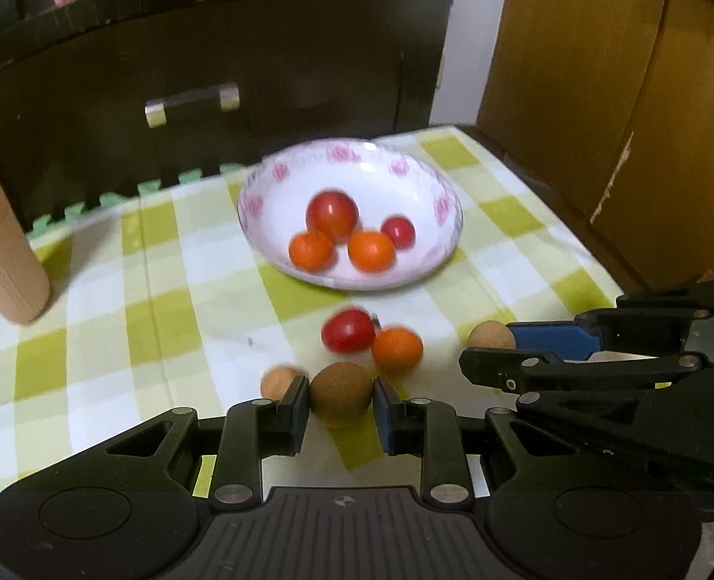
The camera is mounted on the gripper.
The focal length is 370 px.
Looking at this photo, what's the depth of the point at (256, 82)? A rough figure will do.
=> 31 cm, roughly.
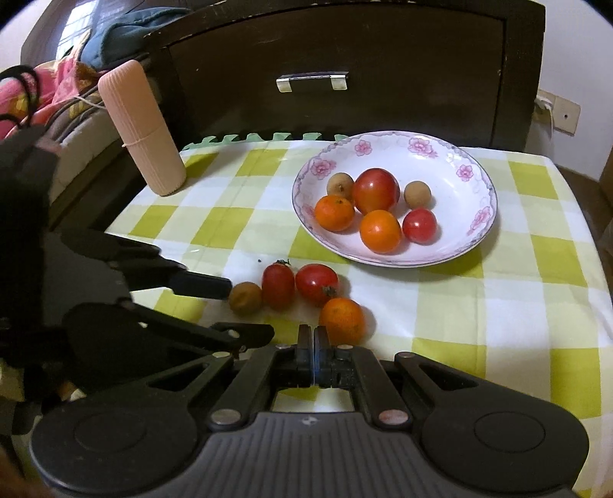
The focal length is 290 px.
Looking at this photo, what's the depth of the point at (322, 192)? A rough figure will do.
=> 27 cm, roughly.
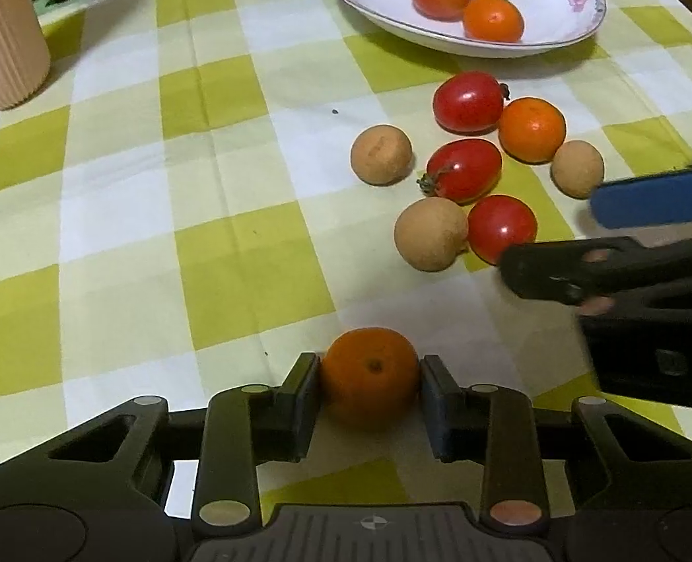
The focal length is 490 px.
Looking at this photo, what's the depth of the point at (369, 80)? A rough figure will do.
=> 25 cm, roughly.
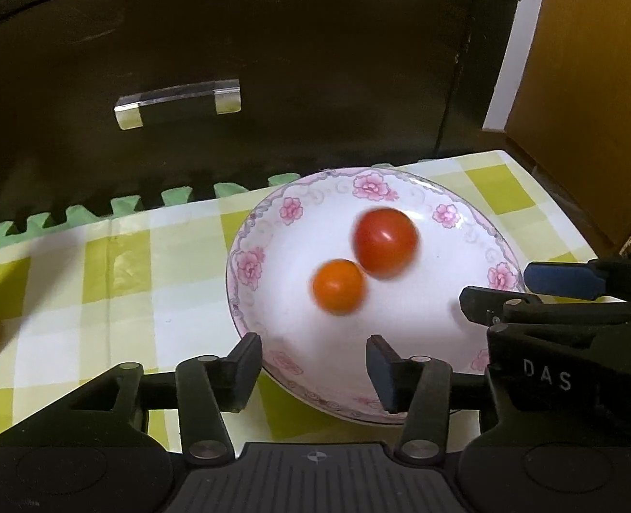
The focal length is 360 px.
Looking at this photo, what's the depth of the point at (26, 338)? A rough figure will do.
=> 19 cm, roughly.
